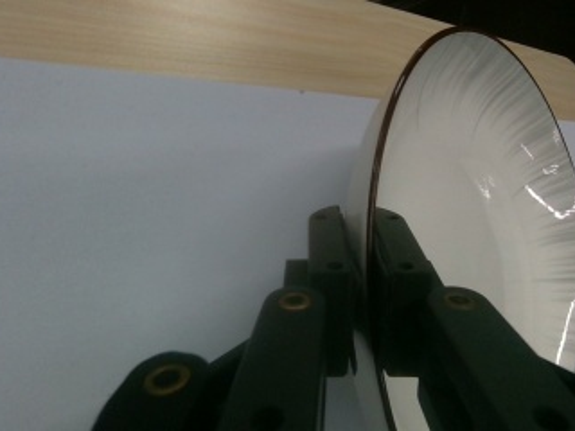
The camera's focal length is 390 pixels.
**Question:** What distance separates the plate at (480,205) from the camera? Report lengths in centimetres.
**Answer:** ~18.6 centimetres.

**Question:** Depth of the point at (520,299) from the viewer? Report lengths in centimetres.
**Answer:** ~18.6 centimetres.

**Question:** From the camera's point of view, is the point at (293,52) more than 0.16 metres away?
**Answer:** Yes.

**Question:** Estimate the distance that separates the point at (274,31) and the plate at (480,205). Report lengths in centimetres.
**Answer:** ~14.9 centimetres.

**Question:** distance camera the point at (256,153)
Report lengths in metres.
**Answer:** ~0.161 metres.

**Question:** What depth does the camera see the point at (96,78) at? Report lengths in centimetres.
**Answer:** ~14.4 centimetres.

